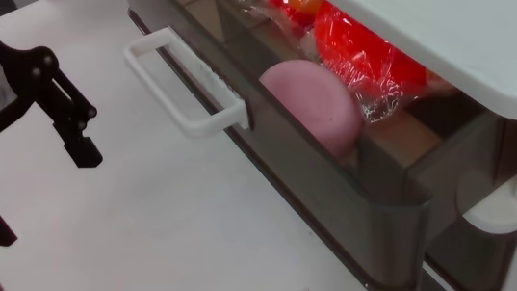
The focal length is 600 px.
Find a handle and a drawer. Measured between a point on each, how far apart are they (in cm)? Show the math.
Handle: pixel (234, 114), depth ≈ 34.1 cm
Drawer: pixel (425, 164), depth ≈ 27.0 cm
Offset in the image plane ≈ 9.4 cm
Depth offset = 34.1 - 27.0 = 7.1 cm
Distance = sqrt(offset in the image plane^2 + depth offset^2) = sqrt(9.4^2 + 7.1^2) = 11.8 cm
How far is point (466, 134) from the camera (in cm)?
28.0
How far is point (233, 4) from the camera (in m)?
0.47
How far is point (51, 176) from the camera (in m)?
0.63
